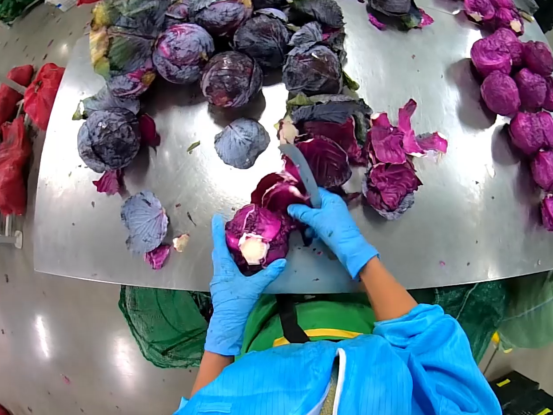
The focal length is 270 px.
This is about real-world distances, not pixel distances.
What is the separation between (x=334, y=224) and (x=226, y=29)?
0.443 meters

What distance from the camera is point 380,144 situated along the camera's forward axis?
1.559 feet

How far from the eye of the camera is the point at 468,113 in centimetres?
49.9

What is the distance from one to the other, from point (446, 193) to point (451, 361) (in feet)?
1.164

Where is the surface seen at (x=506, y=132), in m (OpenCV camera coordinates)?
(0.590, -0.205, 0.495)

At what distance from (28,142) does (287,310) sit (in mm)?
2227

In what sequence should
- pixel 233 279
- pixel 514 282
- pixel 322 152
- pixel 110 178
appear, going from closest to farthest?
1. pixel 233 279
2. pixel 322 152
3. pixel 110 178
4. pixel 514 282

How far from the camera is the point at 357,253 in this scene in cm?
36.4

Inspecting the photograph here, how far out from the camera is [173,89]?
1.831 feet

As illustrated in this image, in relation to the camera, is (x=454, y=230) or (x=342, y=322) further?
(x=454, y=230)

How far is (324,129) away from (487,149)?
414mm

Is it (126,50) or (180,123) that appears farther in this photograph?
(180,123)

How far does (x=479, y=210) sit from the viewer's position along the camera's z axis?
0.471 m

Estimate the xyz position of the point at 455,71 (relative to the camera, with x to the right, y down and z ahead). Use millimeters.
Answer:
(447, -349, 513)

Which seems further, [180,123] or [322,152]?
[180,123]

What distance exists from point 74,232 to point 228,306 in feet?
1.445

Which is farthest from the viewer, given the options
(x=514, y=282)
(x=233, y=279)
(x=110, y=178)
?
(x=514, y=282)

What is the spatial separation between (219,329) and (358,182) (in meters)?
0.342

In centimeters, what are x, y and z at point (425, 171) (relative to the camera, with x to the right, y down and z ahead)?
(29.6, -7.4, 48.5)

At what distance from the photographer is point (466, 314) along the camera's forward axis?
0.791 metres

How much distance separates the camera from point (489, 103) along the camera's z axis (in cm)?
45.7

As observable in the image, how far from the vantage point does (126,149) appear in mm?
445

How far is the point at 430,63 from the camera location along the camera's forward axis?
1.693ft
